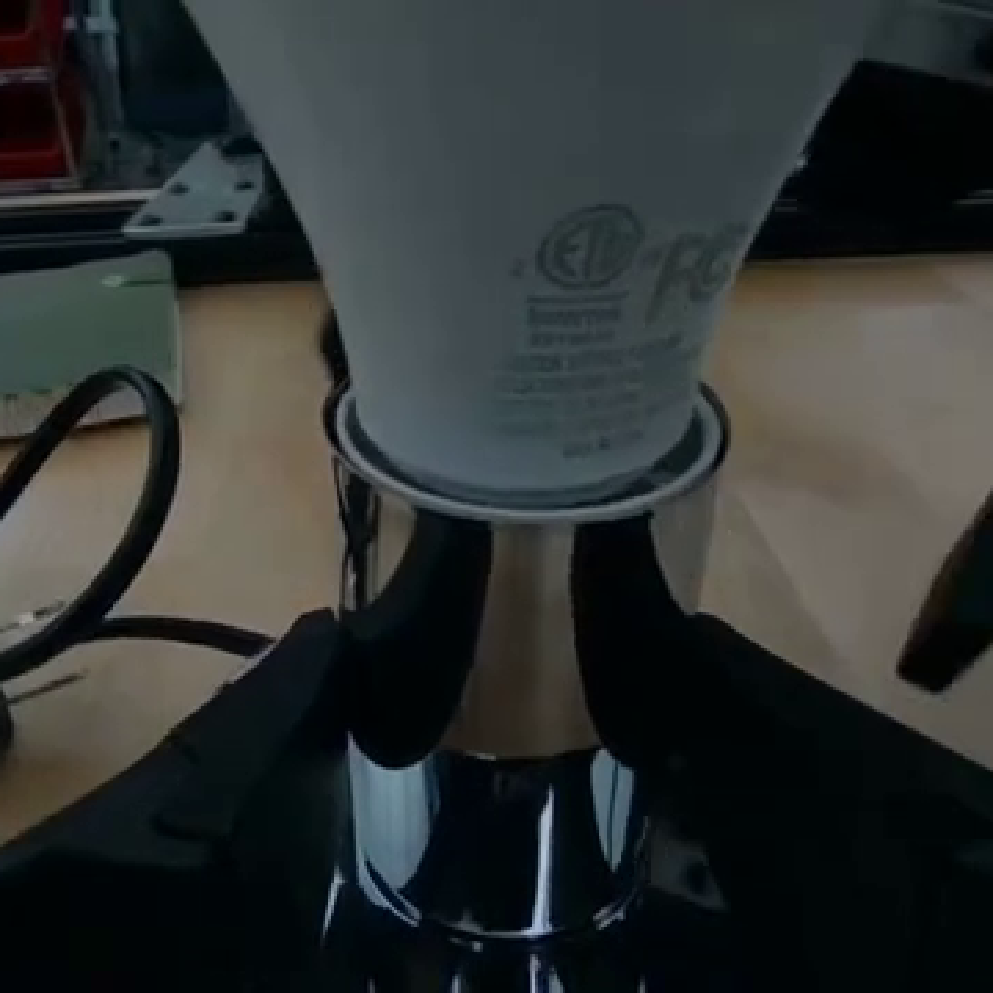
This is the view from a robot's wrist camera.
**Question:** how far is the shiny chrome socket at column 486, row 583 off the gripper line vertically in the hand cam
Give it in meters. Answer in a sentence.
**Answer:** Offset is 0.017 metres up.

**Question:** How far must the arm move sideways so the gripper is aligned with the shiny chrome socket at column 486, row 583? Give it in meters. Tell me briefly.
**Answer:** From here, 0.004 metres to the left.

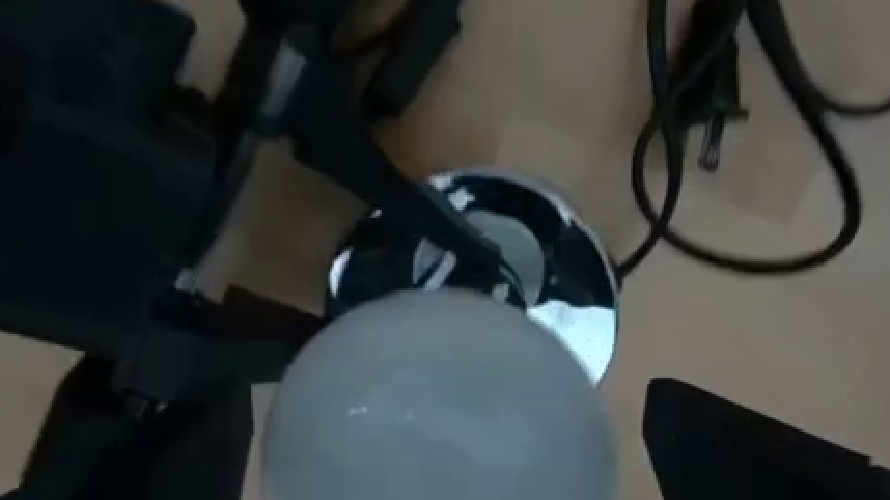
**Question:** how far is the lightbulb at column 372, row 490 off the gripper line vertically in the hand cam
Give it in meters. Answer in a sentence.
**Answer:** Offset is 0.006 metres down.

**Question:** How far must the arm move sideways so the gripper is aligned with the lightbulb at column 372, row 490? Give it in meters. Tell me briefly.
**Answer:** From here, 0.013 metres to the left.

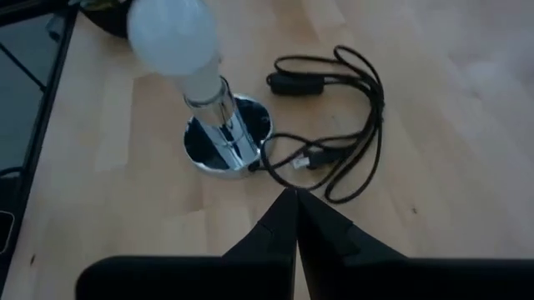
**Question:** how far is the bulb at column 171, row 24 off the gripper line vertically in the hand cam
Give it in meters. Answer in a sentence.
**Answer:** Offset is 0.071 metres up.

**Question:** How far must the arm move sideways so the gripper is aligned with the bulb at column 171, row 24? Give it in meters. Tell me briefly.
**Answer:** From here, 0.071 metres to the left.

